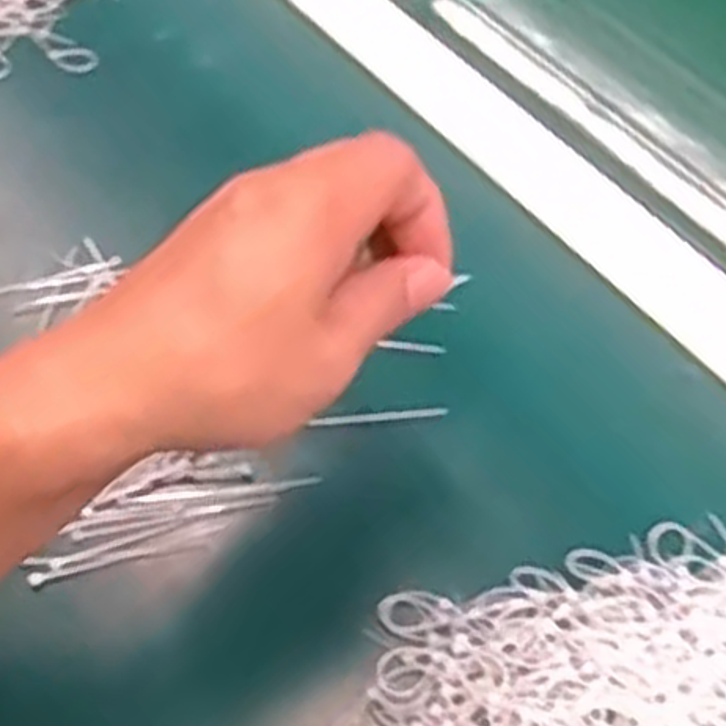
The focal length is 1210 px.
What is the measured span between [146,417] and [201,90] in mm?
310

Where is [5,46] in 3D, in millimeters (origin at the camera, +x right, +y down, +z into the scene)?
(-189, -168, 638)

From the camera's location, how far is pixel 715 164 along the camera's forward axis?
0.584 metres

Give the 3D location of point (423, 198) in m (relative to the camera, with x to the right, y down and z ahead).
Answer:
(0.019, -0.052, 0.390)

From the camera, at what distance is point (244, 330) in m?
0.342

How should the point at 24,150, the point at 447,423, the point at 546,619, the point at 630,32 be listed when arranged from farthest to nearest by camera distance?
the point at 630,32
the point at 24,150
the point at 447,423
the point at 546,619

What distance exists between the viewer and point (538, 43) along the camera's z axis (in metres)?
0.642

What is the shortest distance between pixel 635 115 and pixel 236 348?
0.336 m

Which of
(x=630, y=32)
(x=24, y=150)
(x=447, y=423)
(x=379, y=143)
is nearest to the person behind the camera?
(x=379, y=143)

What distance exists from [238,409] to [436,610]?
132 millimetres

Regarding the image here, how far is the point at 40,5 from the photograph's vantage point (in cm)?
65.3

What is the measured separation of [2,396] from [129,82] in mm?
315

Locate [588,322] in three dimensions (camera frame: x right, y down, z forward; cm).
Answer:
(9.5, -1.7, 52.3)

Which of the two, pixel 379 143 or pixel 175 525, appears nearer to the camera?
pixel 379 143

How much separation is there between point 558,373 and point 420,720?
0.536 ft

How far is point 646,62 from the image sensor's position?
63.8cm

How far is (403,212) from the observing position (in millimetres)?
391

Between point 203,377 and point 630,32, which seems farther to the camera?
point 630,32

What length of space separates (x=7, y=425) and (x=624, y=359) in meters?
0.277

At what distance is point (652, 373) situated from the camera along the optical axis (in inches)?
20.06

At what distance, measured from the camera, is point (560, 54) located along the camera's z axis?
25.13 inches

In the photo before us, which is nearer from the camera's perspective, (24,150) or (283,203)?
(283,203)

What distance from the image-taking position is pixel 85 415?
0.330 m
